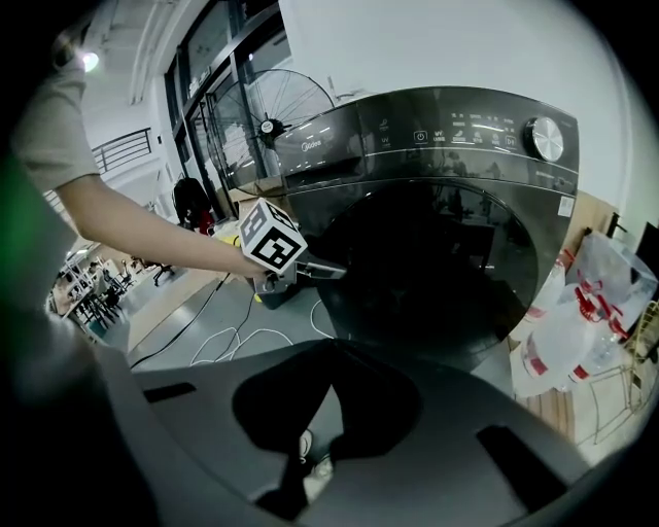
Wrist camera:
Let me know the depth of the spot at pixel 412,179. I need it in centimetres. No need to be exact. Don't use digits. twenty-one centimetres
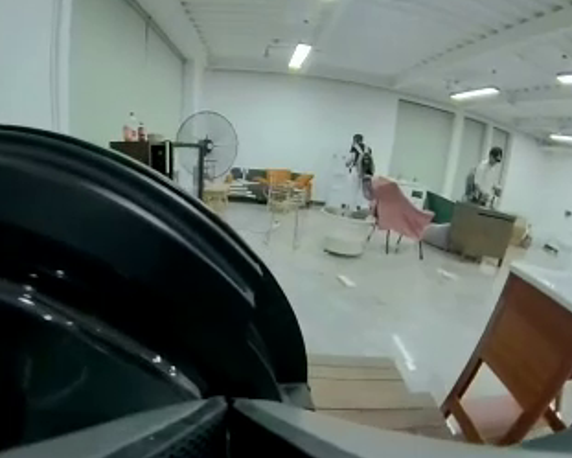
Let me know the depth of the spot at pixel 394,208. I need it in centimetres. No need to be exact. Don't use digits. three hundred ninety-one centimetres
